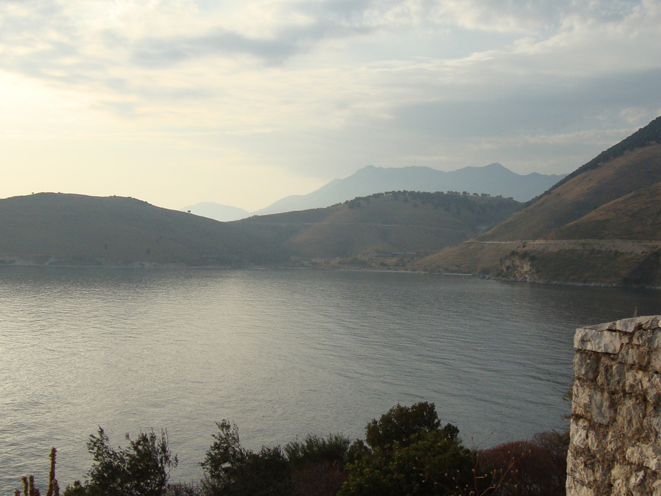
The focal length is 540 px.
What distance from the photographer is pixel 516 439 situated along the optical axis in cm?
2261

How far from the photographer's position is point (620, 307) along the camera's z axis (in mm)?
52319

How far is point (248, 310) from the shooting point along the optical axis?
203 feet

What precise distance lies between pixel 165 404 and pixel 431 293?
48698 mm

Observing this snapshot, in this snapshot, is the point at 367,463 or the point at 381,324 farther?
the point at 381,324

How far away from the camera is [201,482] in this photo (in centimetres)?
1569

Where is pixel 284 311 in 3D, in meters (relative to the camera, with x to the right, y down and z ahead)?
(-4.95, 7.04, 60.91)

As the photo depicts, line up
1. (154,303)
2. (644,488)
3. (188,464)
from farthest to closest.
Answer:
(154,303) > (188,464) > (644,488)

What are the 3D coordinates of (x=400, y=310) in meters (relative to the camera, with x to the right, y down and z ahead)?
(7.74, 6.82, 58.78)

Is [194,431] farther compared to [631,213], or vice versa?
[631,213]

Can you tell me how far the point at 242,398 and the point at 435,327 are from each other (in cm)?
2383

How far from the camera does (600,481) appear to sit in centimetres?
436

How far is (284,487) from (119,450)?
461 inches

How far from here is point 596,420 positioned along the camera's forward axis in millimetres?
4478

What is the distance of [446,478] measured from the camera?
1124 cm

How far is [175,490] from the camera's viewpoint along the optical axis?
1425cm

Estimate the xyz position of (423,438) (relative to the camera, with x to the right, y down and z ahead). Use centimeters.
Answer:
(251, 510, 1448)

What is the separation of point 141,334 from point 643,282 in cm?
5847

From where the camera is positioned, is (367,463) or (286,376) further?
(286,376)

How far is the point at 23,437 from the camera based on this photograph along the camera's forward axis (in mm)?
24804

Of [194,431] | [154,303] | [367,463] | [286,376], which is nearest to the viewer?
[367,463]

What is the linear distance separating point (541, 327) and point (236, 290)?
45.9 meters

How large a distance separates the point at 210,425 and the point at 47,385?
544 inches
